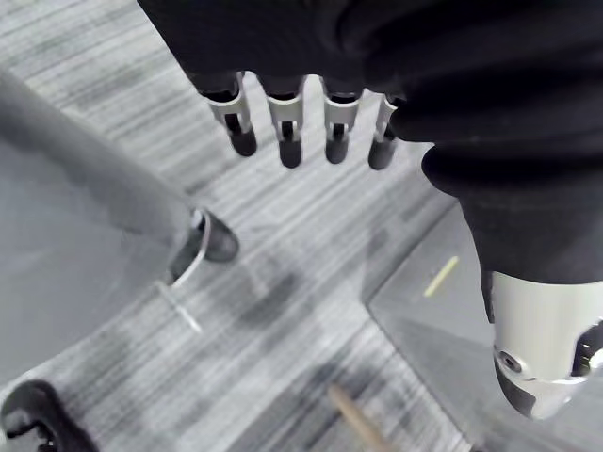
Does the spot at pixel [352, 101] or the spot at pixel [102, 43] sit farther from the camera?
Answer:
The spot at pixel [102, 43]
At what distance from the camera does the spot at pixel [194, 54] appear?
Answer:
79 mm
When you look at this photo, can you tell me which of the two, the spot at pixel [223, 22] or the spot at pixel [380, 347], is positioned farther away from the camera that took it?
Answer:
The spot at pixel [380, 347]
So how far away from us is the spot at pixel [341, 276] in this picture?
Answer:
590 mm
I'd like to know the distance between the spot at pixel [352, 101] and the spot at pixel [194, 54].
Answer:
61 mm
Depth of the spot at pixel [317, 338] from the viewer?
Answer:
561 mm
